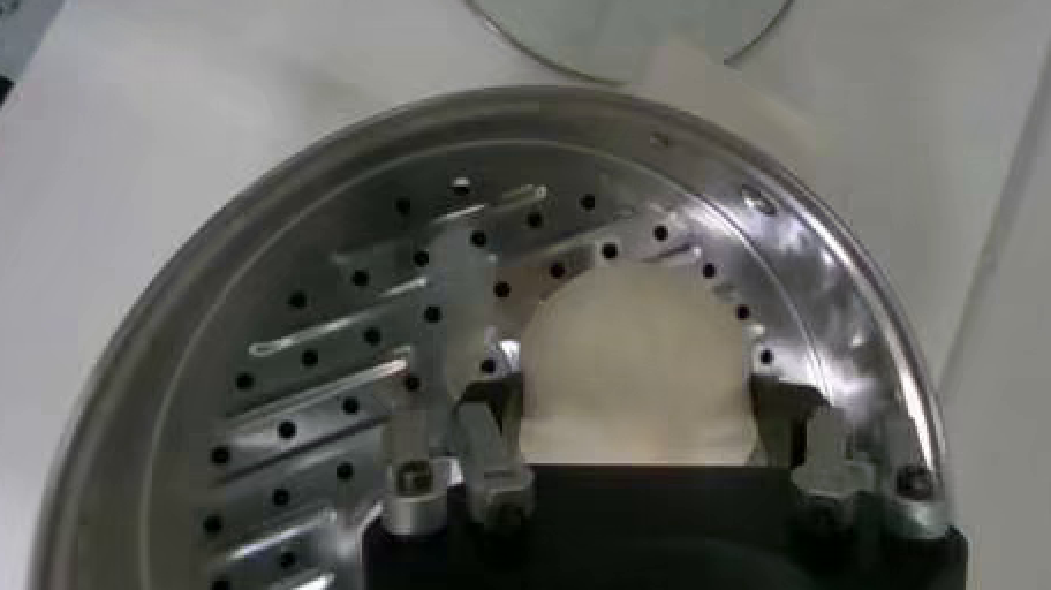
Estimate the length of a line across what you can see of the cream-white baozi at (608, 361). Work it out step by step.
Actual span ≈ 6.8 cm
Opposite edges: (522, 361), (747, 361)
Span in the image = 747 − 522 = 225 px
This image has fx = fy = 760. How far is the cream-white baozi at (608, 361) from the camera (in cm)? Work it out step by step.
Distance from the camera = focal length × actual span ÷ span in the image = 760 × 6.8 ÷ 225 = 23.0 cm
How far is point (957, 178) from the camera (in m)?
0.54
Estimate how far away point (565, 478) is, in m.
0.16
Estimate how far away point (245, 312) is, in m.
0.28
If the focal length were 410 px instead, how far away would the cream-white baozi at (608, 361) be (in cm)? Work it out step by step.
Distance from the camera = focal length × actual span ÷ span in the image = 410 × 6.8 ÷ 225 = 12.4 cm
